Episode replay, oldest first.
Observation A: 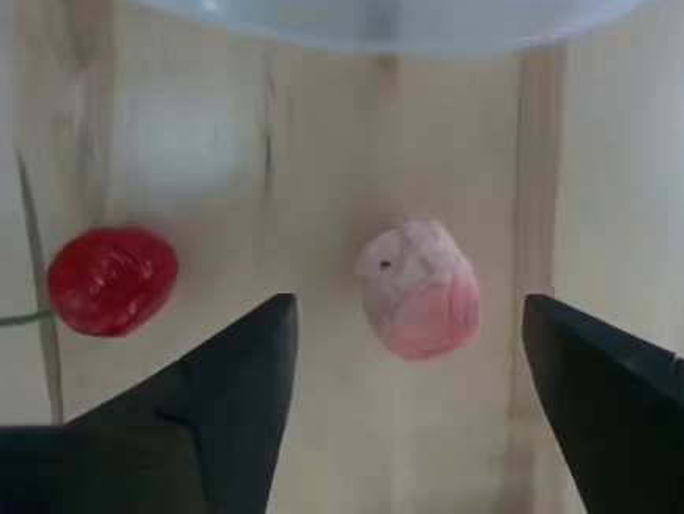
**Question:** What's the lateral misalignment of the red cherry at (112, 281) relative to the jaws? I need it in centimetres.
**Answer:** From here, 6.6 centimeters to the left.

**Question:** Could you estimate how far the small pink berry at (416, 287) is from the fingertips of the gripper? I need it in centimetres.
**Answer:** The small pink berry at (416, 287) is 0.7 centimeters away.

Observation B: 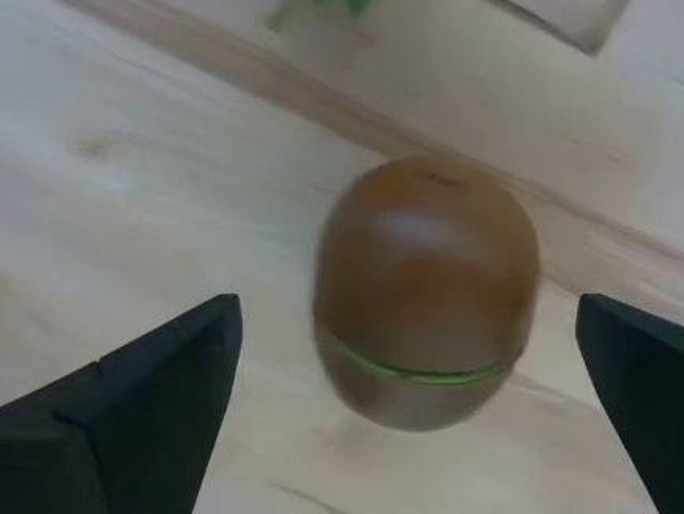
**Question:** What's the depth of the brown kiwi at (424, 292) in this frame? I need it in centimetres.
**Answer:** 10.2 centimeters.

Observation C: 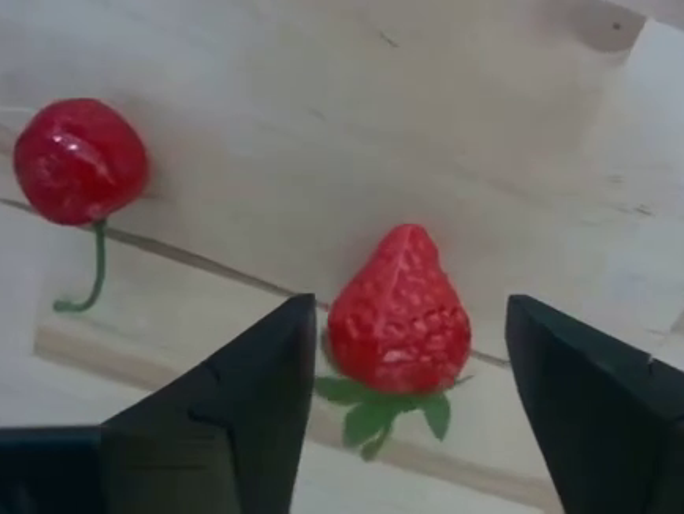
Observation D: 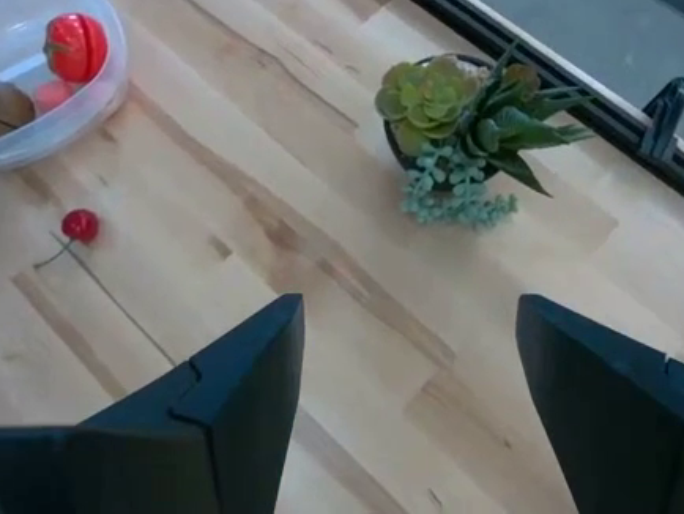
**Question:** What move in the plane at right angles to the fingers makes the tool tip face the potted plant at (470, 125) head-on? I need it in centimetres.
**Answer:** Move 5.0 centimeters to the right and 0.3 centimeters up.

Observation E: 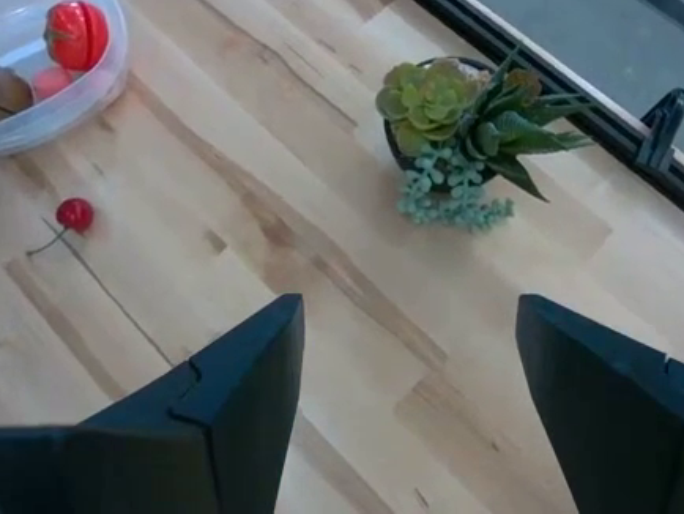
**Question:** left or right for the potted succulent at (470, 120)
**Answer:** The potted succulent at (470, 120)? right.

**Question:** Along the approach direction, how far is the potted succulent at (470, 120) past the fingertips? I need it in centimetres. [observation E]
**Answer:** The potted succulent at (470, 120): 23.9 centimeters.

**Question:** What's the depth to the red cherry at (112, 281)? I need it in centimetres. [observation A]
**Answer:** Approximately 10.7 centimeters.

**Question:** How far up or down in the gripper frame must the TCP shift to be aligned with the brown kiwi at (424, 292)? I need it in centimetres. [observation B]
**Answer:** 0.9 centimeters up relative to the gripper axis.

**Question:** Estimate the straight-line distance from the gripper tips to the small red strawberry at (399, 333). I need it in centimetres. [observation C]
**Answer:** 0.9 centimeters.

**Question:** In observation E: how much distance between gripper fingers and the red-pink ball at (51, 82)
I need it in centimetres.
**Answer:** Distance is 41.7 centimeters.

